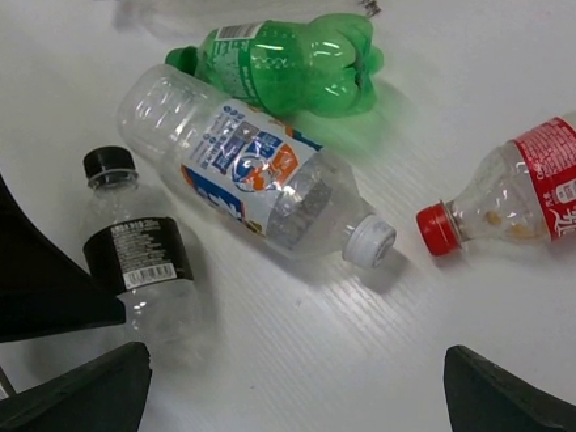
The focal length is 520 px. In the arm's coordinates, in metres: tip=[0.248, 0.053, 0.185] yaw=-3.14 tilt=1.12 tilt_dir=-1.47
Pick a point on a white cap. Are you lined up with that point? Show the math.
White cap: at (373, 236)
Where the gripper would land if it went straight down: (365, 388)
Offset right in the image ≈ 0.012 m
Offset up in the image ≈ 0.080 m
Image right, in the arm's axes = (cos(yaw), sin(yaw)) = (cos(-3.14), sin(-3.14)) = (-1.000, -0.002)
Image up, in the arm's axes = (-sin(yaw), cos(yaw)) = (0.002, -1.000)
Move = offset right * image right + offset up * image up = 0.012 * (-1.000, -0.002) + 0.080 * (0.002, -1.000) = (-0.012, -0.080) m
New position = tip + move = (0.248, 0.053) + (-0.012, -0.080) = (0.236, -0.027) m
Distance to move = sqrt((-0.012)^2 + (-0.080)^2) = 0.081 m
Lined up (within 0.02 m)? 0.081 >= 0.02, so no
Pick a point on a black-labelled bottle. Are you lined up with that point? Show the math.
Black-labelled bottle: at (135, 252)
Where the gripper would land if it went straight down: (365, 388)
Offset right in the image ≈ -0.131 m
Offset up in the image ≈ 0.079 m
Image right, in the arm's axes = (cos(yaw), sin(yaw)) = (cos(-3.14), sin(-3.14)) = (-1.000, -0.002)
Image up, in the arm's axes = (-sin(yaw), cos(yaw)) = (0.002, -1.000)
Move = offset right * image right + offset up * image up = -0.131 * (-1.000, -0.002) + 0.079 * (0.002, -1.000) = (0.131, -0.079) m
New position = tip + move = (0.248, 0.053) + (0.131, -0.079) = (0.379, -0.026) m
Distance to move = sqrt(0.131^2 + (-0.079)^2) = 0.153 m
Lined up (within 0.02 m)? 0.153 >= 0.02, so no
